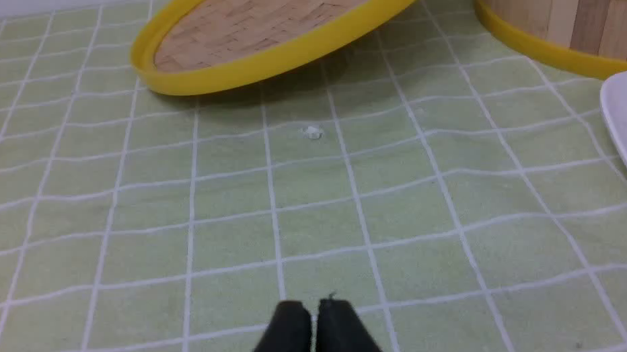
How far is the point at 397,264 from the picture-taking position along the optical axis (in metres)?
0.307

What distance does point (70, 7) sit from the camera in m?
0.581

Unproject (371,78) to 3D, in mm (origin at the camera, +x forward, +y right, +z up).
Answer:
(446, 42, 71)

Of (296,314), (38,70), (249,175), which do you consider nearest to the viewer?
(296,314)

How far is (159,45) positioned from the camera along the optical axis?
1.577 ft

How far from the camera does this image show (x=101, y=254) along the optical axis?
327 millimetres

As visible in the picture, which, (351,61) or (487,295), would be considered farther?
(351,61)

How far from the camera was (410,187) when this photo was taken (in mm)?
351

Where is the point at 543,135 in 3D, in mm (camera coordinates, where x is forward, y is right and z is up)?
(379, 142, 25)

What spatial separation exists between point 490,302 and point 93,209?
0.227 metres

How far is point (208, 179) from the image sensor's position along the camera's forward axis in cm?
37.0

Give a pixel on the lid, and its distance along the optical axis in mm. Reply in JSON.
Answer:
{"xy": [283, 19], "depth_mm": 476}

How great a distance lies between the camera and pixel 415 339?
0.892 ft

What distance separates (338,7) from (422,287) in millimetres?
249

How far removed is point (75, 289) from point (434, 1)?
1.246 feet

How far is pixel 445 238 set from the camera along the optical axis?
31.8 cm

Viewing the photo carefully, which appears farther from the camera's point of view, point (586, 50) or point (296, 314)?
point (586, 50)

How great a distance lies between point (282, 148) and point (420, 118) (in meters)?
0.093
